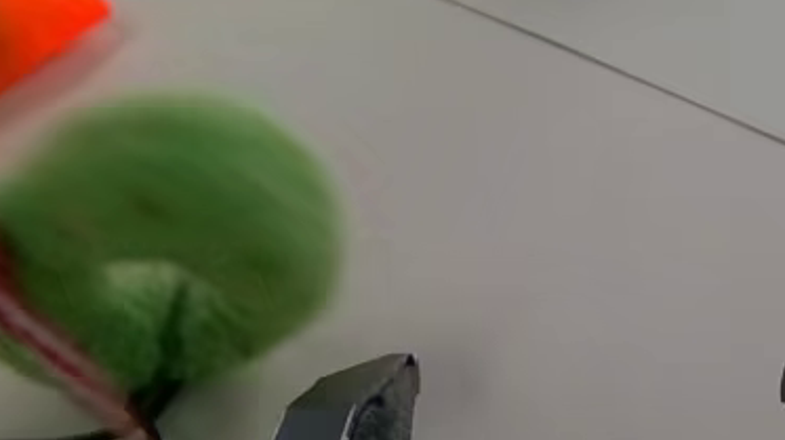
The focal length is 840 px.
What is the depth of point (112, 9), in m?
0.26
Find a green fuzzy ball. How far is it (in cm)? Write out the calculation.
Pixel: (171, 228)
Edge pixels: (76, 116), (268, 345)
Size in the image = sqrt((268 - 76)^2 + (345 - 116)^2) = 299 px
True size: about 5.2 cm
Distance from the camera = focal length * true size / size in the image = 840 * 5.2 / 299 = 14.6 cm
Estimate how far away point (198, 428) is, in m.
0.16
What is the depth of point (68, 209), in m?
0.13
